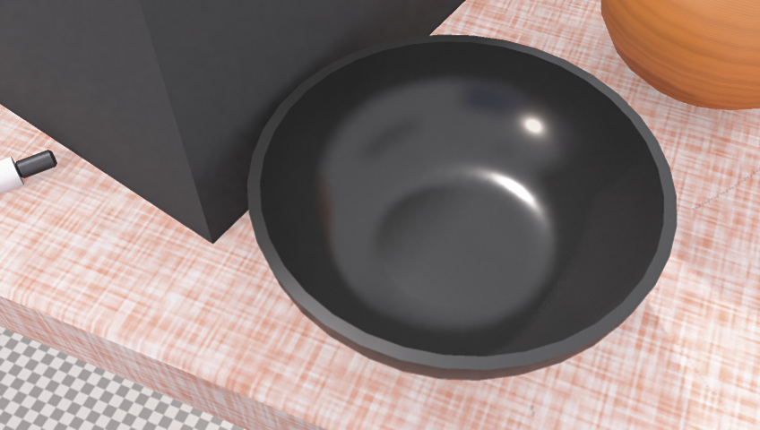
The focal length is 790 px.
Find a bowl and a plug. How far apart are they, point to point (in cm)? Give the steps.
Bowl: pixel (462, 206), depth ≈ 22.4 cm
Plug: pixel (24, 169), depth ≈ 23.0 cm
Offset across the image ≈ 12.8 cm
Depth offset = 23.0 − 22.4 = 0.6 cm
Distance = √(offset across the image² + depth offset²) = √(12.8² + 0.6²) = 12.8 cm
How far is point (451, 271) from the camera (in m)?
0.21
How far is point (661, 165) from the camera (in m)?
0.19
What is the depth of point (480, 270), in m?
0.21
